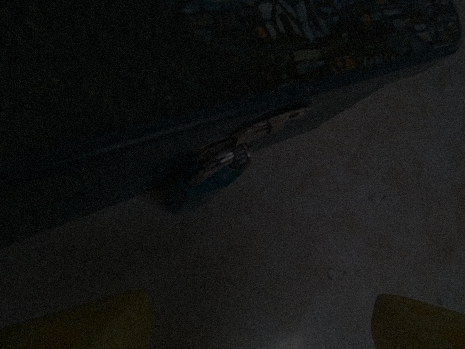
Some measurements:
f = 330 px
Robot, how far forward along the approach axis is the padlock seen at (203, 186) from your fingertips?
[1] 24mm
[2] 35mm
1
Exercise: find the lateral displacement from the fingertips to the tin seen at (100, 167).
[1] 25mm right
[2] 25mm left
2
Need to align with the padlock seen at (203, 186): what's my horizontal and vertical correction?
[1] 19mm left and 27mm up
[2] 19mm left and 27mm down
1
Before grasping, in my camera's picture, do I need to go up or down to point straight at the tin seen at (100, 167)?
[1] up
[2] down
1
